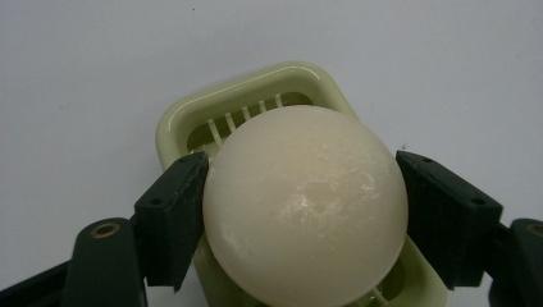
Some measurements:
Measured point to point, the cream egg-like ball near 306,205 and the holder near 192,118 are 0.07 m apart.
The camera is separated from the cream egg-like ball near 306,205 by 0.07 m.
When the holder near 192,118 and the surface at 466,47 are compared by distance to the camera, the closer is the holder near 192,118.
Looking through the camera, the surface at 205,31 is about 0.18 m away.
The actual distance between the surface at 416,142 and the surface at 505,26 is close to 0.12 m.
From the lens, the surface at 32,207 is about 0.14 m away.
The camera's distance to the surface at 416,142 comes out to 0.15 m.
